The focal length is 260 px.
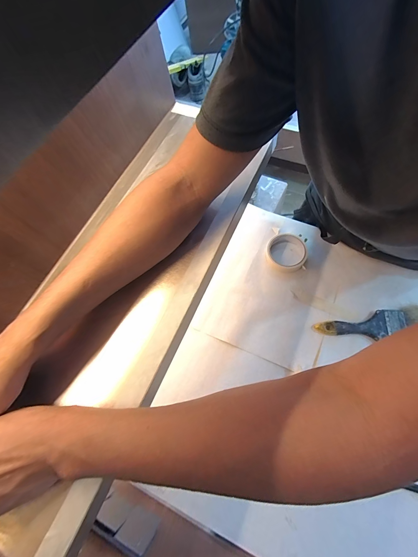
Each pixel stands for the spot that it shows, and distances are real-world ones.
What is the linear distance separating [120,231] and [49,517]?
0.940 ft

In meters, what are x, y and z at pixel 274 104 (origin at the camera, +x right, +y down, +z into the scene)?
(0.064, -0.170, 0.241)

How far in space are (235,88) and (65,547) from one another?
0.450m

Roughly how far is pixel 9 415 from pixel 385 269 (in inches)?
26.20

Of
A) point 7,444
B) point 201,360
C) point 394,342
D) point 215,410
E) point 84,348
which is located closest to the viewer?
point 394,342

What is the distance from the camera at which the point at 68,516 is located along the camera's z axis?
0.866ft

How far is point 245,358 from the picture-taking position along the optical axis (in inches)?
20.78

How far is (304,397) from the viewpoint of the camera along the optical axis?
0.183 meters

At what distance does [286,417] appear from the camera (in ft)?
0.580

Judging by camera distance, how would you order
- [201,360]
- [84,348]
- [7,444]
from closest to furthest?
[7,444] < [84,348] < [201,360]

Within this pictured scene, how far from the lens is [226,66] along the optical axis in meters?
0.243

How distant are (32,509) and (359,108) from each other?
0.473 meters

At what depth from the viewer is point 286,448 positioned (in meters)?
0.165

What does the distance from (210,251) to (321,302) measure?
1.050 ft

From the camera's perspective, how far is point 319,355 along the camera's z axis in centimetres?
51.0

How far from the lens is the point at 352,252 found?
22.40 inches

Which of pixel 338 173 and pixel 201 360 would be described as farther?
pixel 201 360

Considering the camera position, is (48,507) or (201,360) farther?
(201,360)

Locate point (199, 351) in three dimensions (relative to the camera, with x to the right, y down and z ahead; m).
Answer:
(-0.019, 0.149, 0.542)

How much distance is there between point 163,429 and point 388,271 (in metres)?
0.565

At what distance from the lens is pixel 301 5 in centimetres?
17.4

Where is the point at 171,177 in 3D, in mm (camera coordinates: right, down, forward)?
(-44, -121, 304)
